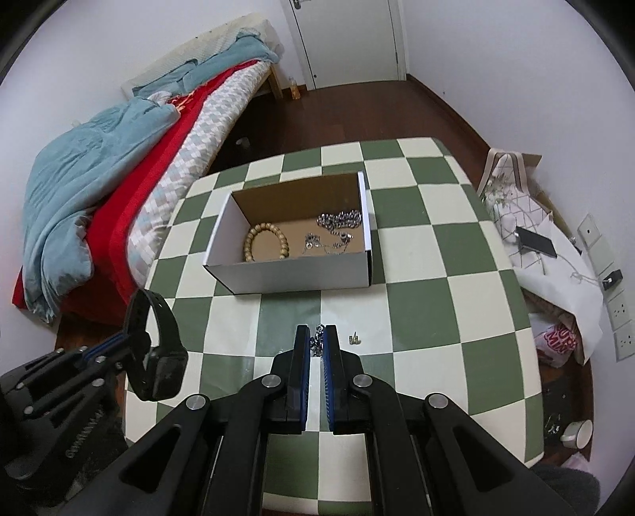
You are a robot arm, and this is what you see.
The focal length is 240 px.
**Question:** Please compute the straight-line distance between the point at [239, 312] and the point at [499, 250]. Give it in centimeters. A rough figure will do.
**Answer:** 34

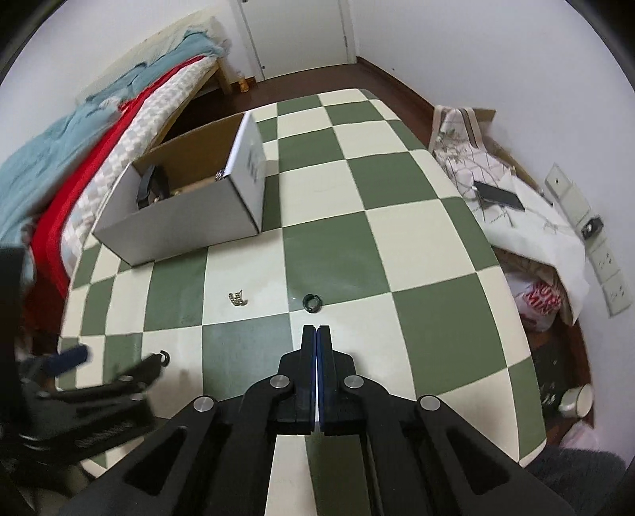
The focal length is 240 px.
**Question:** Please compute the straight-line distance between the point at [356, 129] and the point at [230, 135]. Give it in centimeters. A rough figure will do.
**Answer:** 15

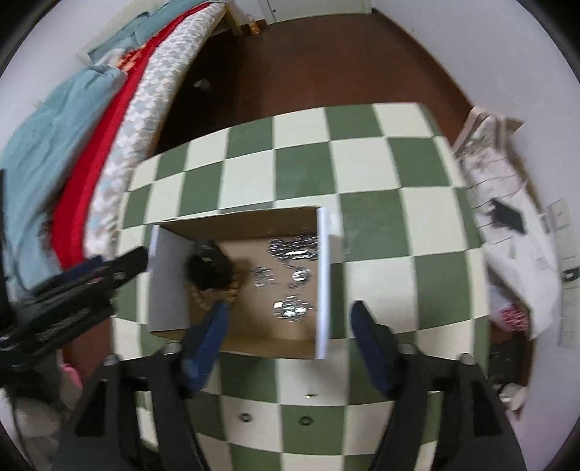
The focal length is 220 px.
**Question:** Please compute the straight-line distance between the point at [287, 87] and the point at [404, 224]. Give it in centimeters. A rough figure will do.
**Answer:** 100

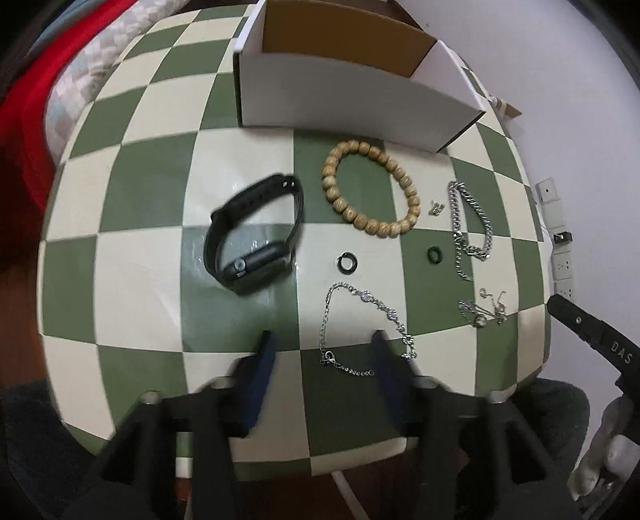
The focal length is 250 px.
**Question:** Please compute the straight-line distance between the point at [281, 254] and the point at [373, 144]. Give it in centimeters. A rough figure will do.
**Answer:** 13

